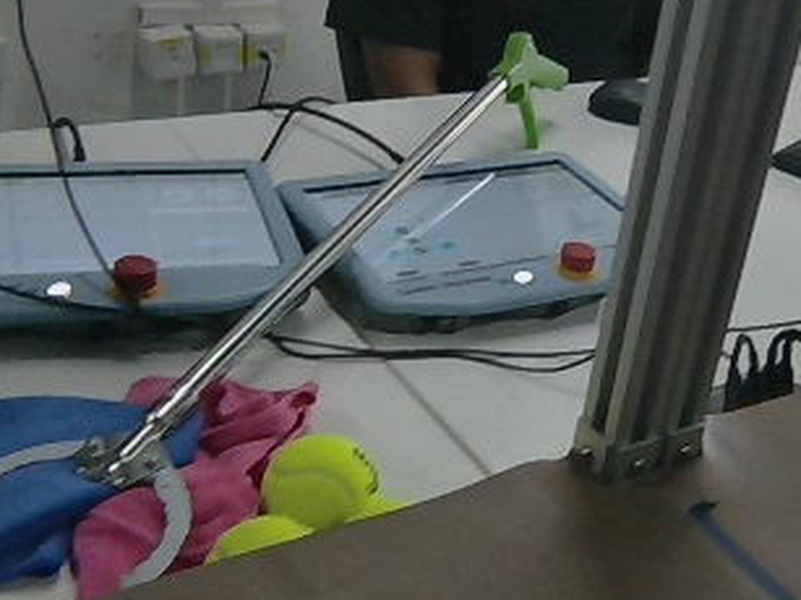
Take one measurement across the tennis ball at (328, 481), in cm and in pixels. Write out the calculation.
Actual size ≈ 6.7 cm
Opposite edges: (262, 481), (377, 481)
Apparent size = 377 − 262 = 115 px
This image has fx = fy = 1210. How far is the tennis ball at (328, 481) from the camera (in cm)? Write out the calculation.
Distance = focal length × actual size / apparent size = 1210 × 6.7 / 115 = 70.5 cm
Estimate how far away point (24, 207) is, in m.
0.989
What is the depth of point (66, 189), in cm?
102.8
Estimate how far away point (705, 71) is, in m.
0.506
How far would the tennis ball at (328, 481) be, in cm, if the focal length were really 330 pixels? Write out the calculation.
Distance = focal length × actual size / apparent size = 330 × 6.7 / 115 = 19.2 cm
